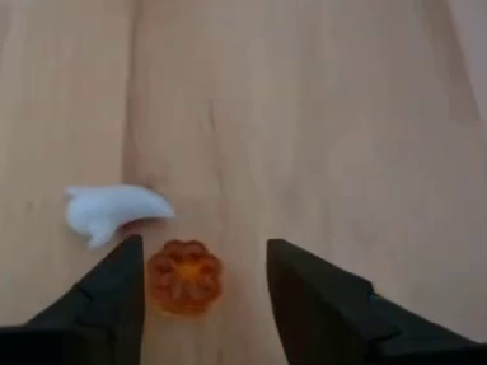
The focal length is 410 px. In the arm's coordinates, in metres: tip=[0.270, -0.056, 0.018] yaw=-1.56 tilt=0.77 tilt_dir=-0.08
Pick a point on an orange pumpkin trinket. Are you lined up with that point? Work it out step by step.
Orange pumpkin trinket: at (185, 279)
Spot straight below the gripper: (214, 276)
Error right in the picture ≈ -0.009 m
Error up in the picture ≈ -0.001 m
Picture right, in the arm's axes = (cos(yaw), sin(yaw)) = (cos(-1.56), sin(-1.56)) = (0.011, -1.000)
Picture up, in the arm's axes = (-sin(yaw), cos(yaw)) = (1.000, 0.011)
Move = error right × picture right + error up × picture up = -0.009 × (0.011, -1.000) + (-0.001) × (1.000, 0.011) = (-0.001, 0.009) m
Goal = tip + move = (0.270, -0.056) + (-0.001, 0.009) = (0.269, -0.047) m
Length of the move = √((-0.001)² + 0.009²) = 0.009 m
Lined up (within 0.02 m)? 0.009 < 0.02, so yes
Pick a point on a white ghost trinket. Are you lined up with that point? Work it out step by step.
White ghost trinket: at (111, 211)
Spot straight below the gripper: (214, 276)
Error right in the picture ≈ -0.032 m
Error up in the picture ≈ 0.019 m
Picture right, in the arm's axes = (cos(yaw), sin(yaw)) = (cos(-1.56), sin(-1.56)) = (0.011, -1.000)
Picture up, in the arm's axes = (-sin(yaw), cos(yaw)) = (1.000, 0.011)
Move = error right × picture right + error up × picture up = -0.032 × (0.011, -1.000) + 0.019 × (1.000, 0.011) = (0.019, 0.032) m
Goal = tip + move = (0.270, -0.056) + (0.019, 0.032) = (0.289, -0.024) m
Length of the move = √(0.019² + 0.032²) = 0.037 m
Lined up (within 0.02 m)? 0.037 ≥ 0.02, so no
